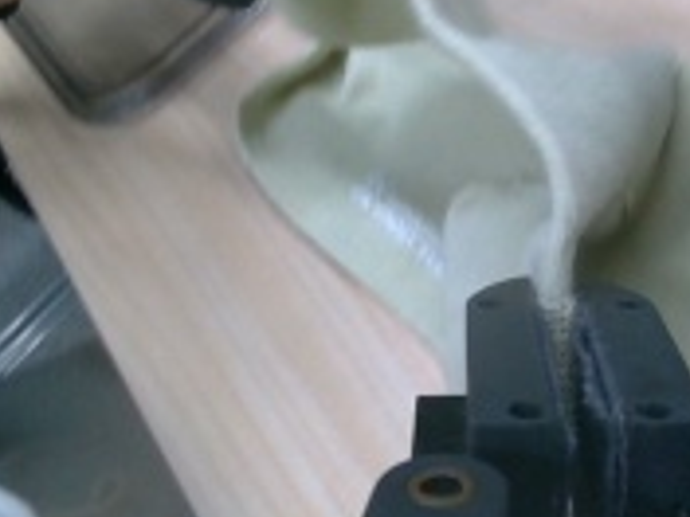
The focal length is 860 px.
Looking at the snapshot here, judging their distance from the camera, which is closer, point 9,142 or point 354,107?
point 354,107

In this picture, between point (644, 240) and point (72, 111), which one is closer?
point (644, 240)

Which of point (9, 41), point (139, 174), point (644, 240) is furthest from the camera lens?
point (9, 41)

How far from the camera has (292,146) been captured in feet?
0.801

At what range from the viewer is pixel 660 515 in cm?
7.2

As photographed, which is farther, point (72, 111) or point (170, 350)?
point (72, 111)

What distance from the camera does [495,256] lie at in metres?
0.166

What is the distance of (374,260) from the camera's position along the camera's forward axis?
20.6 centimetres

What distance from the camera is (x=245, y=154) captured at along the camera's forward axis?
0.249 metres

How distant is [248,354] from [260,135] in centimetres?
7.2

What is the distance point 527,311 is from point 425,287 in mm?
97

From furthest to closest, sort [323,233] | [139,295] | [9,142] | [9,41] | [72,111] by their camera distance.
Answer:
[9,41], [9,142], [72,111], [139,295], [323,233]

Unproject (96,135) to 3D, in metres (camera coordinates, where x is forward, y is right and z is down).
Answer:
(0.307, -0.083, -0.042)

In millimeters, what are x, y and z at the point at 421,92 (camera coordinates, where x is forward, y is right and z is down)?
(220, 20, -43)

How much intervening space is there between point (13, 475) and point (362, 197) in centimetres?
20.1

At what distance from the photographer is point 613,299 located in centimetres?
9.6

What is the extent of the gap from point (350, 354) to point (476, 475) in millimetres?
127

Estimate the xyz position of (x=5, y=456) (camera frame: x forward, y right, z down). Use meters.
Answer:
(0.363, -0.134, 0.080)

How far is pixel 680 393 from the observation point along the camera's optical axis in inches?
2.94

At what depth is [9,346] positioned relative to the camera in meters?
1.440

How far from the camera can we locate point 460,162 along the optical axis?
0.202 m

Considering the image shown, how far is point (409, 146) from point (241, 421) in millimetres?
78
